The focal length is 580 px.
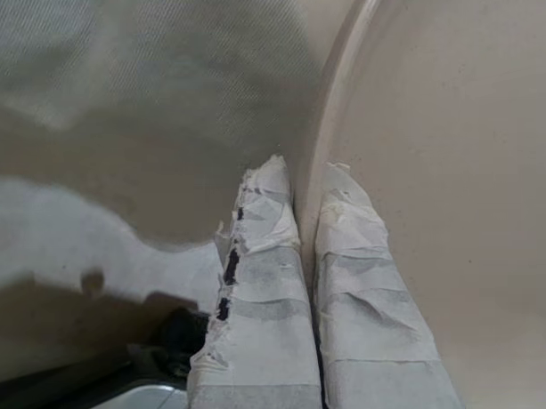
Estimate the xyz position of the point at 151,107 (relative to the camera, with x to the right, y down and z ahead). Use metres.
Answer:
(-0.037, -0.029, 0.175)

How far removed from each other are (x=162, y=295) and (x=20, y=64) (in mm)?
540

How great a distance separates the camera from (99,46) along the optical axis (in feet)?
0.523

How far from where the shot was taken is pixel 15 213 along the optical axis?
1.954ft

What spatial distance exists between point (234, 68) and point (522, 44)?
8.4 cm

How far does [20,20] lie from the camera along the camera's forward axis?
152mm

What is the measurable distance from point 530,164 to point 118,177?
515 millimetres

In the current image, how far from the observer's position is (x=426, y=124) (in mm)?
164

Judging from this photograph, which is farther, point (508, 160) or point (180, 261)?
point (180, 261)

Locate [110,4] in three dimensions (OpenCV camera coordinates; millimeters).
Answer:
(-43, -53, 152)

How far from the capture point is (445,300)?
0.579ft

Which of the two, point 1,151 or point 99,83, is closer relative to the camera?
point 99,83

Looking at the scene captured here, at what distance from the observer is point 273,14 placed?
157 millimetres

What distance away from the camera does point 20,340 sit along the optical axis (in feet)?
2.041

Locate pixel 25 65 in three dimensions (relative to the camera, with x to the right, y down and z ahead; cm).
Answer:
(-7.0, -3.9, 16.2)

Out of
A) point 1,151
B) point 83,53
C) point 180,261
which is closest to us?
point 83,53

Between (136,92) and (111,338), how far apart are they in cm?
54.8

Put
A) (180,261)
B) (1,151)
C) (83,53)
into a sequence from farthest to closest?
(180,261)
(1,151)
(83,53)

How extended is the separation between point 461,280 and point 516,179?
1.40 inches

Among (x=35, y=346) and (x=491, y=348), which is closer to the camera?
(x=491, y=348)

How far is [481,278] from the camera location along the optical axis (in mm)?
181

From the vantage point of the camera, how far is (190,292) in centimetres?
69.1

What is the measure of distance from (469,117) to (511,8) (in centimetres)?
3.3
